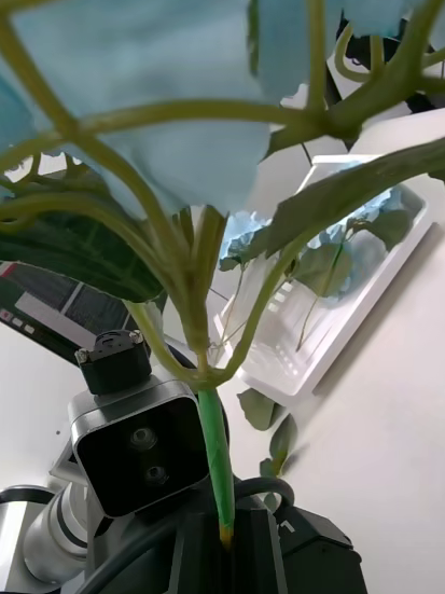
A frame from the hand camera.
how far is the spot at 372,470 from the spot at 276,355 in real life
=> approx. 31.9 cm
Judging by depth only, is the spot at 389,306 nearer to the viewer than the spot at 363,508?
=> no
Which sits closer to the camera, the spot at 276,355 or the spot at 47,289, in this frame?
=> the spot at 276,355
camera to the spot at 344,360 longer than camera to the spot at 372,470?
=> yes
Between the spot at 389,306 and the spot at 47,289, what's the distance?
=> approx. 114.7 cm
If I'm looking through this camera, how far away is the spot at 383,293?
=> approx. 61.6 cm
